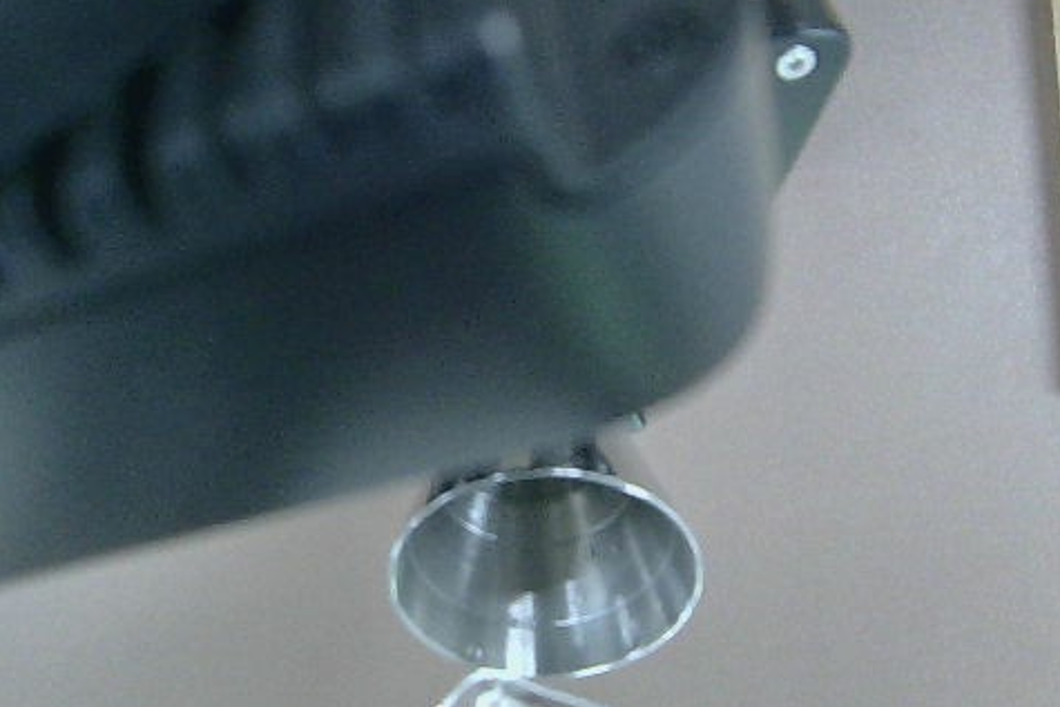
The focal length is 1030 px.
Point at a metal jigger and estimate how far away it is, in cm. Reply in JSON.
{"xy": [538, 567], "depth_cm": 17.9}
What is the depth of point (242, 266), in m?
0.074
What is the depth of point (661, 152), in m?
0.081
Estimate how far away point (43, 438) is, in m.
0.083
